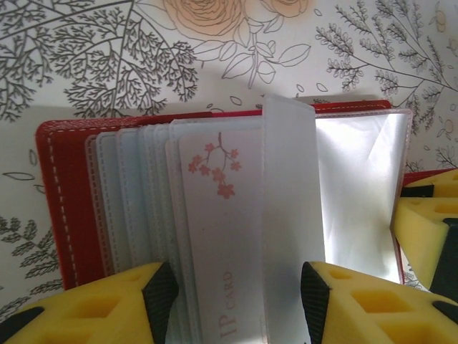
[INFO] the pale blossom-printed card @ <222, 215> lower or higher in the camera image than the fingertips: higher
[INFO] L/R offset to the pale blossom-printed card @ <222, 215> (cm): 0.5 to the left
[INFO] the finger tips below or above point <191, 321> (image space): above
